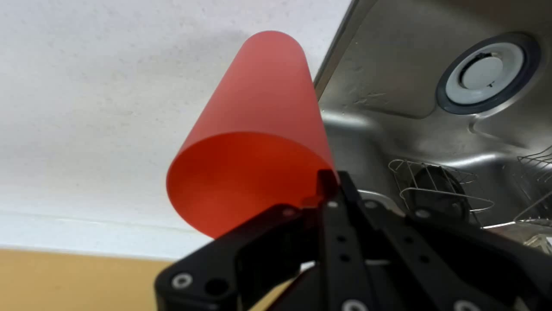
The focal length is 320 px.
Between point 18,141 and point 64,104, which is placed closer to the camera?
point 64,104

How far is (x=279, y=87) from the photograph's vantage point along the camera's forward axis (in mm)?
181

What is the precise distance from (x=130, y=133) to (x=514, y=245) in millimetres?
384

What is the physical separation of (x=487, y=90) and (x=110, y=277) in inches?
31.18

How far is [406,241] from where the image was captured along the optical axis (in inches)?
3.82

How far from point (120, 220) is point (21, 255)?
13.6 centimetres

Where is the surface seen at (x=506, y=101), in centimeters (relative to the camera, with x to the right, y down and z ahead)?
(49.0, -11.8, 67.7)

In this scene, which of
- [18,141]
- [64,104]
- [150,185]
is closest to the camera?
[64,104]

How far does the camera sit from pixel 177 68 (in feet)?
1.06

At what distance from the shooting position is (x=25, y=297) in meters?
0.44

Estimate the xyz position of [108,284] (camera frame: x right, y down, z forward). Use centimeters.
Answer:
(-25.6, 19.4, 48.1)

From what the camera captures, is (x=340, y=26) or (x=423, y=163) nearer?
(x=340, y=26)

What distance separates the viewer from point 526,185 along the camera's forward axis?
71.5cm

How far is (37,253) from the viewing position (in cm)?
47.1

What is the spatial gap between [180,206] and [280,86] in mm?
87

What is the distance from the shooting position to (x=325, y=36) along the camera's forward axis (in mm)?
311

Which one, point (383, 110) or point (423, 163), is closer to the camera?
point (383, 110)

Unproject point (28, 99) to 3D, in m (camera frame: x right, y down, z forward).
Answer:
(-0.267, -0.061, 0.339)

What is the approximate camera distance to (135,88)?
337 mm

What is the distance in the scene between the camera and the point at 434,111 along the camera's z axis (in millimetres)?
678

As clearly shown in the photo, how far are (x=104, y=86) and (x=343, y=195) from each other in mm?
300

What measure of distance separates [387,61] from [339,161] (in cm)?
19.7

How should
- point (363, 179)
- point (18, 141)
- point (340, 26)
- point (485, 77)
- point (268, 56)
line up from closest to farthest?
point (268, 56)
point (340, 26)
point (18, 141)
point (363, 179)
point (485, 77)
